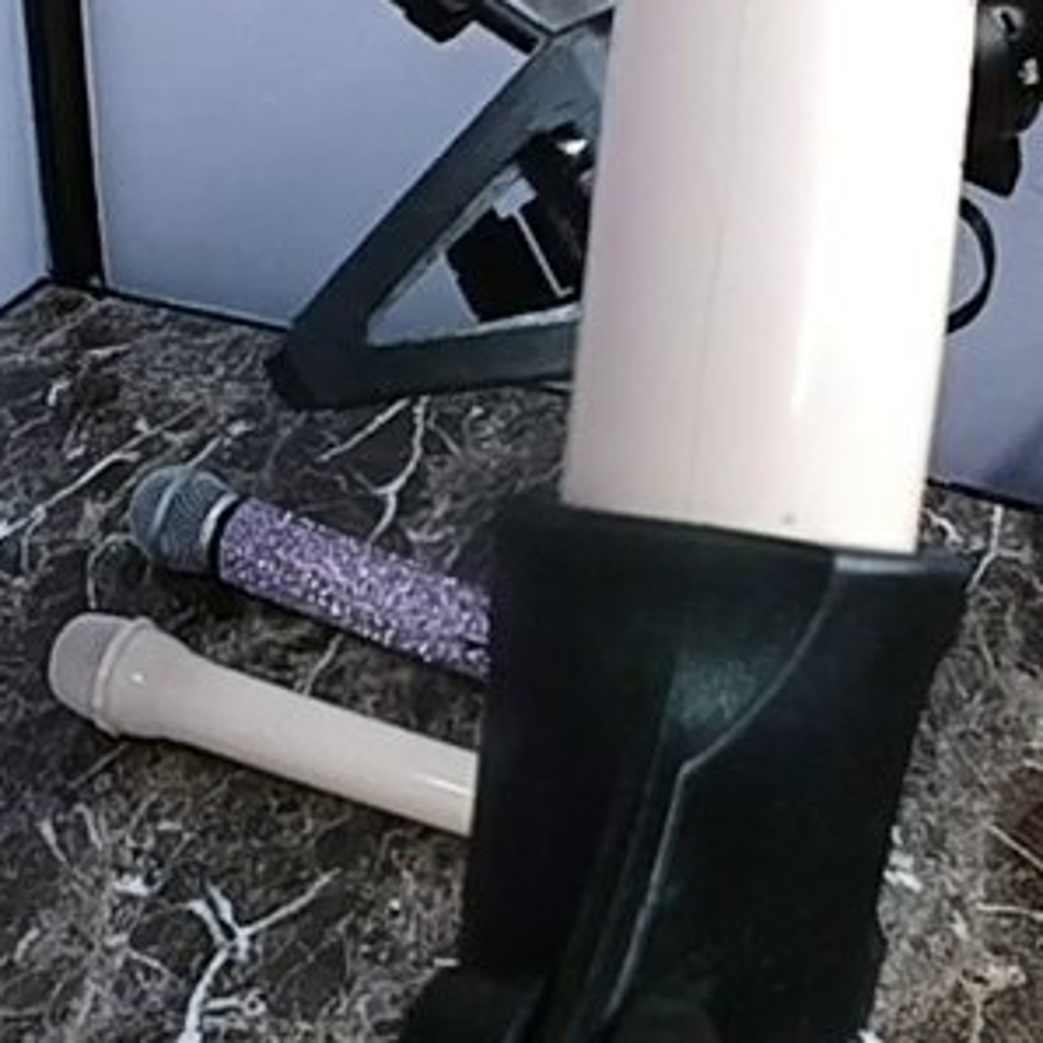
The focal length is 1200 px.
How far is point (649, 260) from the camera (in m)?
0.091
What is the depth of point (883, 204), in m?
0.088
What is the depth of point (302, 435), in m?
0.655
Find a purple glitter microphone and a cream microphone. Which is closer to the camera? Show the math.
Purple glitter microphone: at (197, 523), depth ≈ 52.9 cm
Cream microphone: at (127, 677), depth ≈ 45.3 cm
Depths: 45.3 < 52.9
Closer: cream microphone
